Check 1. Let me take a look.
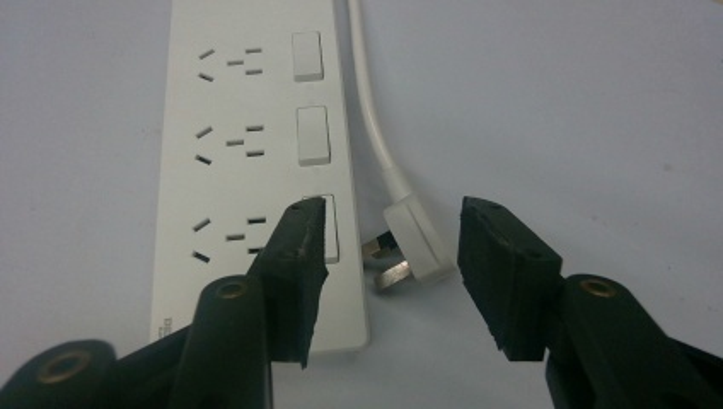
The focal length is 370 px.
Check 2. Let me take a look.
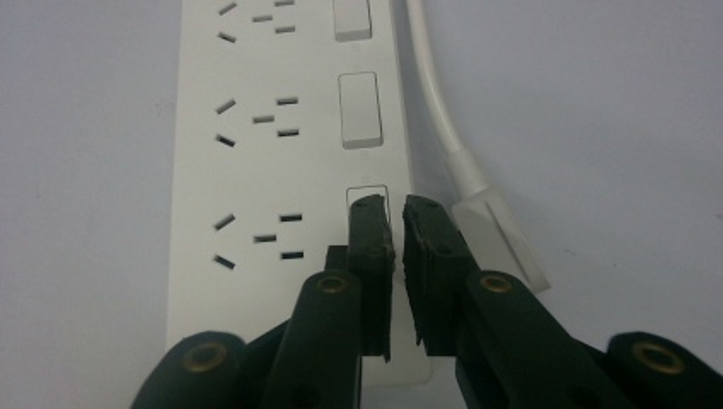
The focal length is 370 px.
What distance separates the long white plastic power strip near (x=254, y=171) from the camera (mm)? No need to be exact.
131 millimeters.
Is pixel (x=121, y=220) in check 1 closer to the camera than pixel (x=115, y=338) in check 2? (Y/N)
N.
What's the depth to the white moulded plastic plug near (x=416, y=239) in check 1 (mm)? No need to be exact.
145 millimeters.
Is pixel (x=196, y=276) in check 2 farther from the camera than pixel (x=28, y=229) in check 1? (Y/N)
N.
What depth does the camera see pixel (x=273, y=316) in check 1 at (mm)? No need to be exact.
71 millimeters.
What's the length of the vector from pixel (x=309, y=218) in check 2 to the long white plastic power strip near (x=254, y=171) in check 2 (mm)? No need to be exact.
27 millimeters.
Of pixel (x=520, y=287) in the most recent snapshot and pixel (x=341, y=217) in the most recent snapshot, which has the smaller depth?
Pixel (x=520, y=287) in the most recent snapshot.
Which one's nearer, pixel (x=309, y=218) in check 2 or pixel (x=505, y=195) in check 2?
Pixel (x=309, y=218) in check 2.
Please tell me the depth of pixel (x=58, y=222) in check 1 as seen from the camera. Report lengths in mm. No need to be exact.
183 millimeters.
